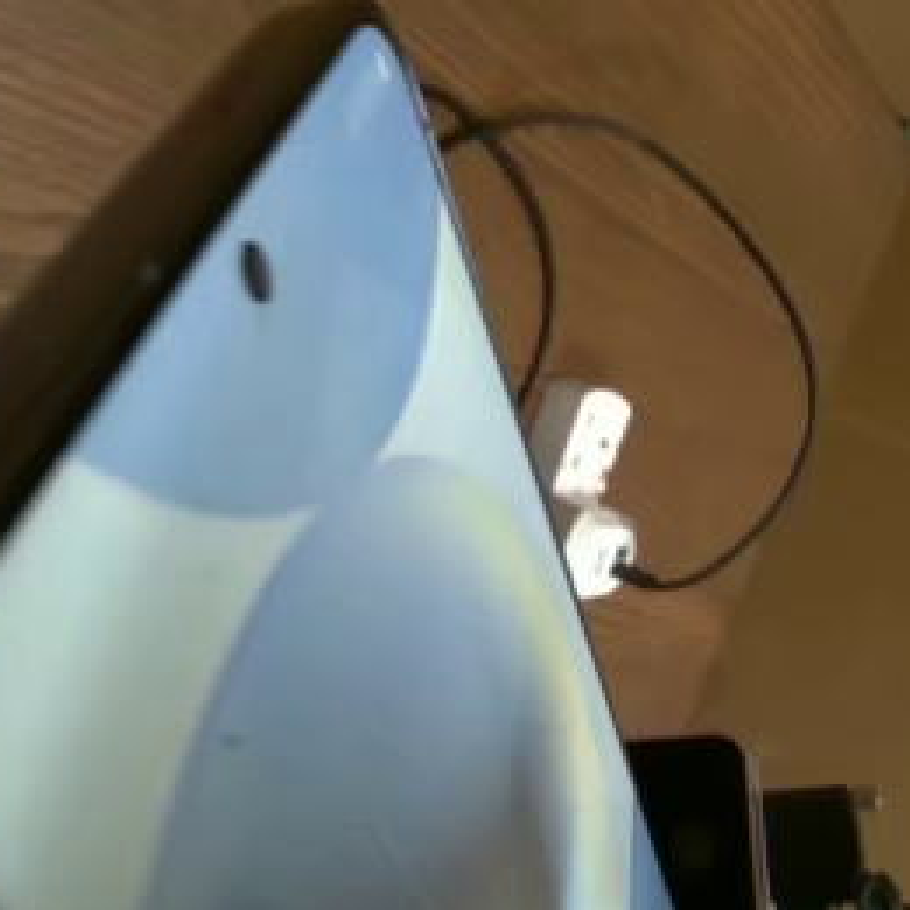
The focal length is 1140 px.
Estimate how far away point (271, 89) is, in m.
0.07
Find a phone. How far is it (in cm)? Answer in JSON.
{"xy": [173, 796], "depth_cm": 5.6}
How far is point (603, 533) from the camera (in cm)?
58.1
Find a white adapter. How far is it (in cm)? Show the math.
Location: (586, 418)
Endpoints: (581, 382), (587, 595)
Size in the image = √((587 - 581)² + (595 - 382)²) = 213 px
Actual size ≈ 10.8 cm
Depth = focal length × actual size / size in the image = 1140 × 10.8 / 213 = 57.8 cm
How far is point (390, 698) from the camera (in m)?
0.08
